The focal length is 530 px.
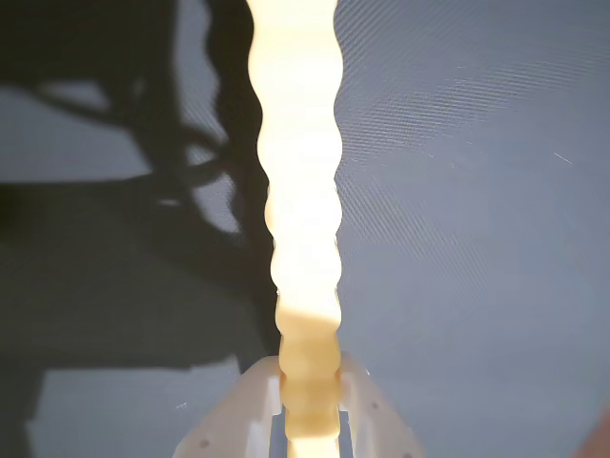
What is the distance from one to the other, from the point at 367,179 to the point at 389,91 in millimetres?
23

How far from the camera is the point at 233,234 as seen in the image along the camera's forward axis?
13.5 centimetres

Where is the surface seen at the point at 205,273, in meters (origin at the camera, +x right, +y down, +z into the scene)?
(-0.038, 0.013, 0.139)

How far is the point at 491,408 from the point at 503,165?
0.084 meters

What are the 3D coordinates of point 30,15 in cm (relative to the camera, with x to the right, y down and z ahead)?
(-8.7, -5.9, 10.8)

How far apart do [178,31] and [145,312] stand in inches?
3.15

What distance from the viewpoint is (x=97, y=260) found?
135 mm

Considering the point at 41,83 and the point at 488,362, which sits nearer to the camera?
the point at 41,83

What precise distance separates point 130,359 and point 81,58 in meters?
0.092

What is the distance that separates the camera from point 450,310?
14.4 centimetres

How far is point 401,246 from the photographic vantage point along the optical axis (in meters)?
0.136

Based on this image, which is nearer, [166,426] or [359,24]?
[359,24]

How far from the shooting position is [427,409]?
159 mm

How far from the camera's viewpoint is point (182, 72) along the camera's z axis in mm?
119

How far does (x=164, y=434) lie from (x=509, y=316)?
12.2 cm

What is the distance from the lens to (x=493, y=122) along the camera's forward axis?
12.8 cm

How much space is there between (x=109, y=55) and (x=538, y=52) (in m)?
0.112

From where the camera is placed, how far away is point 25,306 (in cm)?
13.9

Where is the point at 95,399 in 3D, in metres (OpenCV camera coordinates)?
(-0.086, 0.060, 0.153)

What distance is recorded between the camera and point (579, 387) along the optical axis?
0.540 ft
